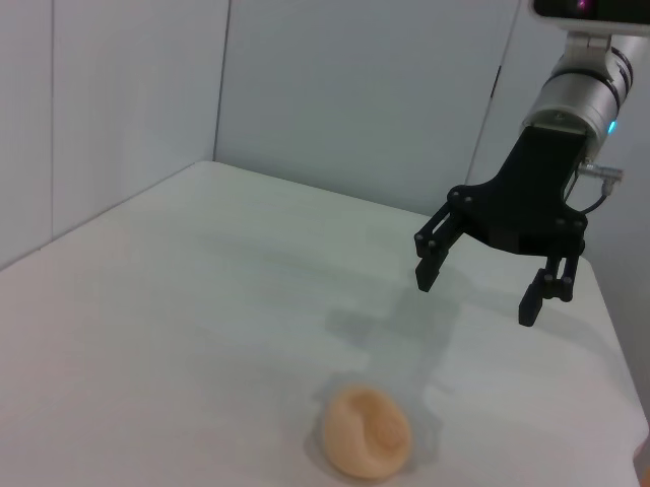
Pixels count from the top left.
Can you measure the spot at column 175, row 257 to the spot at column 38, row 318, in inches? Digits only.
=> 6.5
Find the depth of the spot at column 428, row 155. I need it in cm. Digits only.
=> 88.3
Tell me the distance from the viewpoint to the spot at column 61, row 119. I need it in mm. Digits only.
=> 577
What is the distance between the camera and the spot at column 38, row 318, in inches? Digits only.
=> 19.9
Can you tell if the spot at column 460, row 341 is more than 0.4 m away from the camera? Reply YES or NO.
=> YES.
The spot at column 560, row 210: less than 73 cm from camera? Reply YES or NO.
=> YES.
